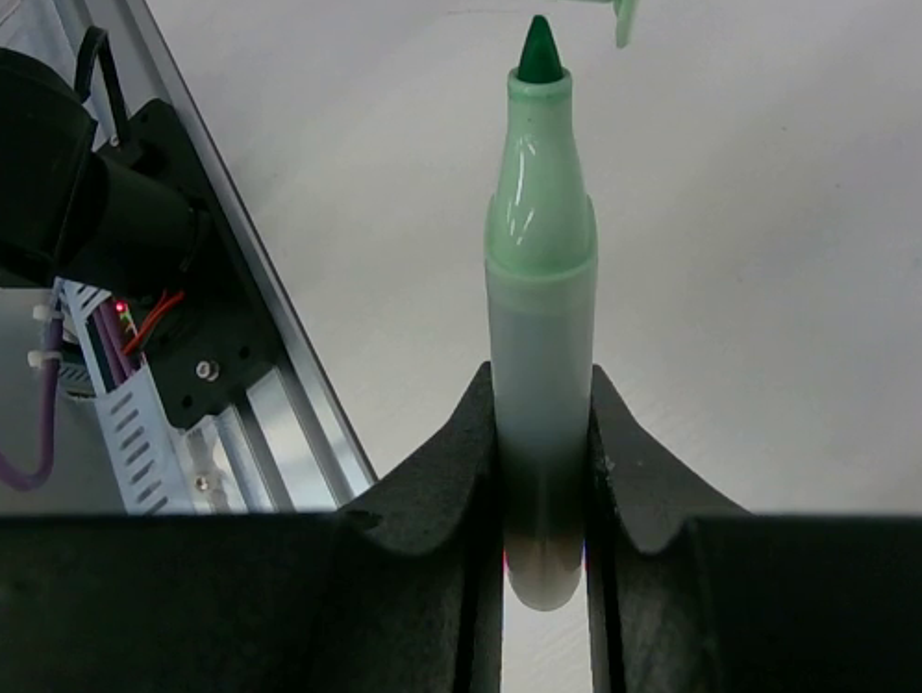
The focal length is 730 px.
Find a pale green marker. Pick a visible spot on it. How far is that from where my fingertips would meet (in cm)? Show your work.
Where the fingertips would meet: pixel (544, 385), depth ≈ 14.9 cm
Pale green marker: pixel (539, 236), depth ≈ 8.4 cm
Forward = object depth - fingertip depth = 8.4 - 14.9 = -6.5 cm
Right of the fingertips ≈ 0.0 cm
Down from the fingertips ≈ -2.6 cm
Total distance = √(forward² + right² + down²) = √((-6.5)² + 0.0² + (-2.6)²) = 7.0 cm
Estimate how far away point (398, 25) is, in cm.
38.4
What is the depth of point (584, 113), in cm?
32.6
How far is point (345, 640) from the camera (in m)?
0.040
